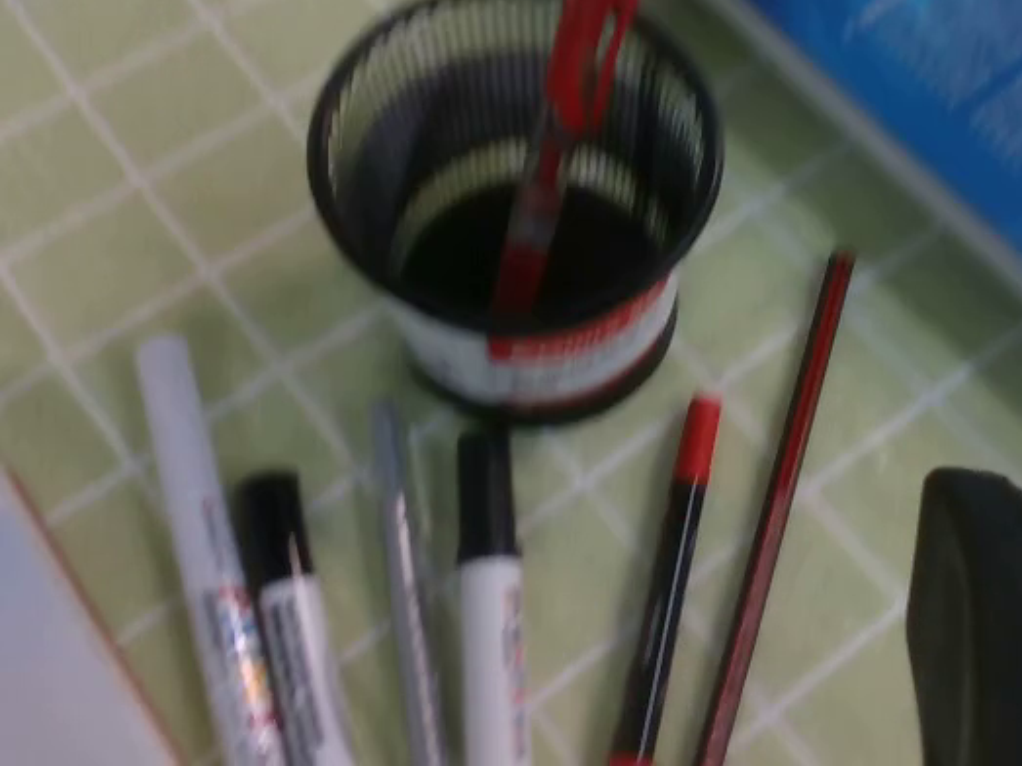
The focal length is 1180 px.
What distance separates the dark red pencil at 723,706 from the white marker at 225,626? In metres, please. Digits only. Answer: 0.128
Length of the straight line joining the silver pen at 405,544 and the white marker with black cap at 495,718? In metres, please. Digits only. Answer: 0.052
